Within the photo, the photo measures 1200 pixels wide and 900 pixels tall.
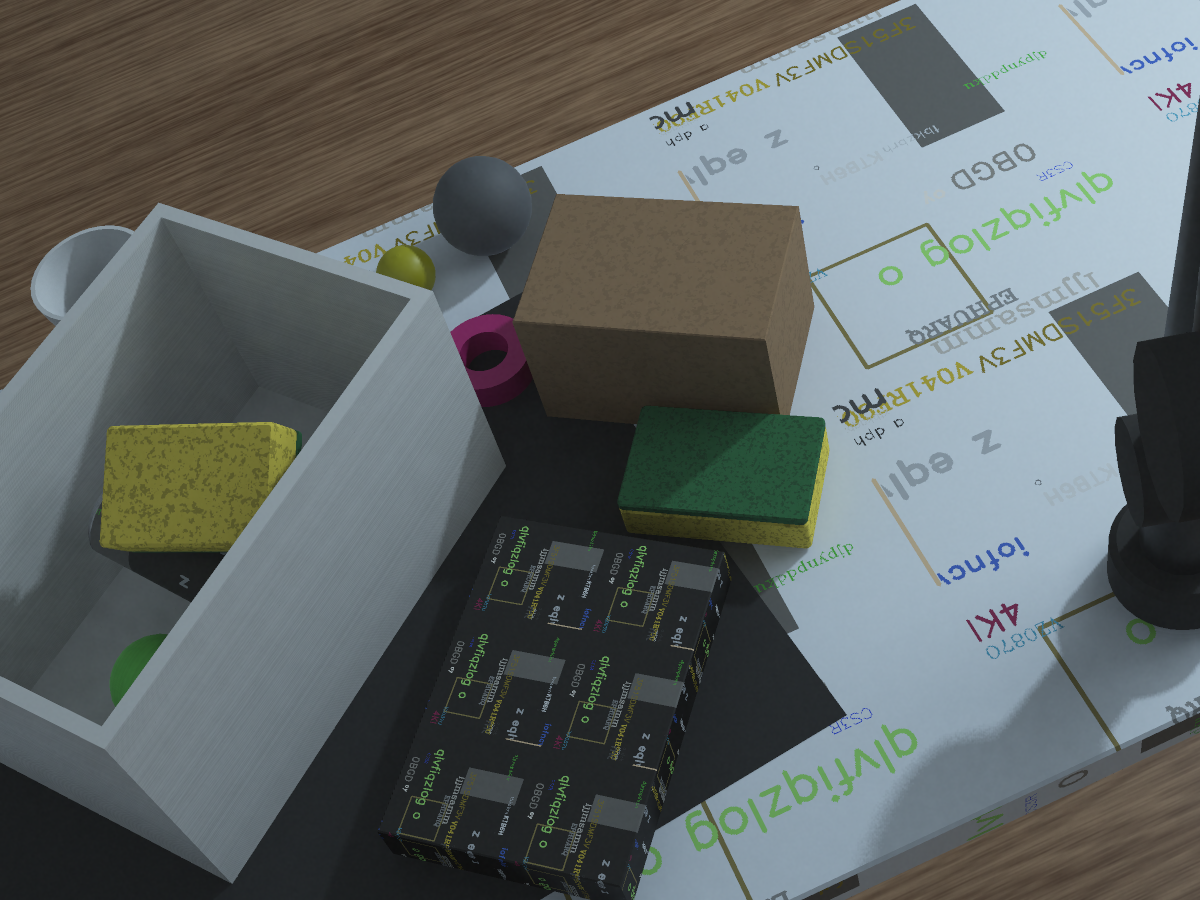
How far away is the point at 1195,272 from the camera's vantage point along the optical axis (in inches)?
29.03

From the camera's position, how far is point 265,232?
2.25 m

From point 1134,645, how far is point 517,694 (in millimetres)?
335

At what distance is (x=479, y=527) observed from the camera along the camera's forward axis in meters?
1.09

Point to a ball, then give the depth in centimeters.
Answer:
(482, 206), 117.3 centimeters

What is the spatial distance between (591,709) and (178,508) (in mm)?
250

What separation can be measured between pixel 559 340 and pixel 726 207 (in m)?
0.13

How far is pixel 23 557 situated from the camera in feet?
3.43

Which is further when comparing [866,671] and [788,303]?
[788,303]

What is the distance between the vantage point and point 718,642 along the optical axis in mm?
1016

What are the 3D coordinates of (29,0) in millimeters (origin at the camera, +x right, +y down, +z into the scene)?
(-837, -660, 2632)

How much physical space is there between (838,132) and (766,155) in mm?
52

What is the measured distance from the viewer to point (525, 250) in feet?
4.00

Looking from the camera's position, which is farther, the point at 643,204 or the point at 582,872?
the point at 643,204

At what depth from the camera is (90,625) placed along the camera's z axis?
1106 millimetres

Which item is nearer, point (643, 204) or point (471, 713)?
point (471, 713)

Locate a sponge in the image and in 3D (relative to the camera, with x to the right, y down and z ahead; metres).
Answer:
(725, 476), at (0.073, 0.015, 1.042)

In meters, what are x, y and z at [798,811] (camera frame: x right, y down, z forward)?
(0.105, 0.191, 0.949)

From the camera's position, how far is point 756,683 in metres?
1.00
